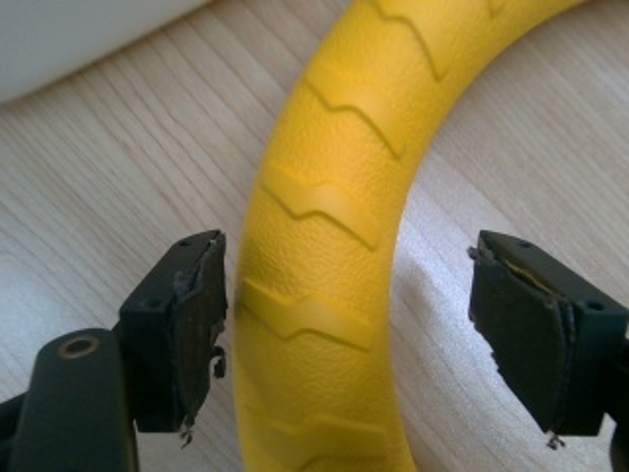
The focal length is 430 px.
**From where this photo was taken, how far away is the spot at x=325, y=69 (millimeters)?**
102 mm.

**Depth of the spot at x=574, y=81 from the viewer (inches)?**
5.5 in.

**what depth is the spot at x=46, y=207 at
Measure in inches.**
5.5 in.

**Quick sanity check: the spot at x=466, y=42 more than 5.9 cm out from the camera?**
Yes.

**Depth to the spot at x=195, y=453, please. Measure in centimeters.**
12.7 cm.

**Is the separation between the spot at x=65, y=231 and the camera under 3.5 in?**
No.

